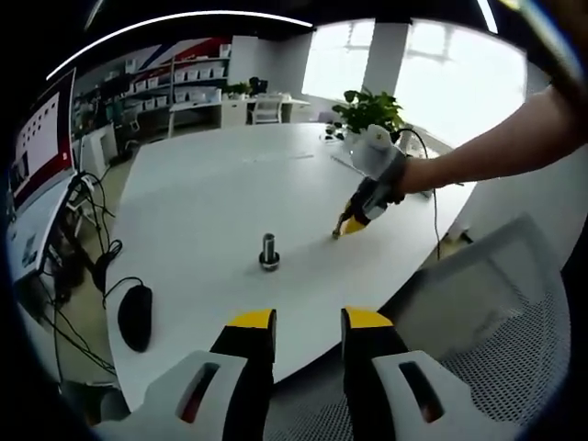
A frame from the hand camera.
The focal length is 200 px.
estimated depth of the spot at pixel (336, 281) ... 32.6 centimeters.
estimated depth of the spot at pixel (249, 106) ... 281.8 centimeters.
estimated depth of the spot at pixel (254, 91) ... 333.2 centimeters.
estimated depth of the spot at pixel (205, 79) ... 372.7 centimeters.
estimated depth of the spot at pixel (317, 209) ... 48.2 centimeters.
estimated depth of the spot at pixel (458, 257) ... 29.1 centimeters.
